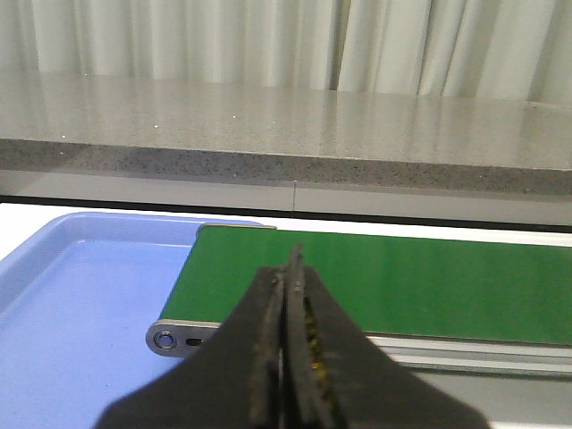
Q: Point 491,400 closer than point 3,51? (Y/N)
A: Y.
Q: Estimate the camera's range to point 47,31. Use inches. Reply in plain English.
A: Relative to the camera, point 47,31 sits at a depth of 38.7 inches.
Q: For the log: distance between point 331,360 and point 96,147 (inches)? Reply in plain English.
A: The direct distance between point 331,360 and point 96,147 works out to 23.3 inches.
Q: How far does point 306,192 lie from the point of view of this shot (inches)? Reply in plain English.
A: From where the picture was taken, point 306,192 is about 24.8 inches away.
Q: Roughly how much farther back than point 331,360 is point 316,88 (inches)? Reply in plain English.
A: Point 316,88 sits deeper in the scene than point 331,360, by 37.3 inches.
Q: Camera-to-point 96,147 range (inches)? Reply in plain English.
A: Point 96,147 is at a depth of 23.3 inches.
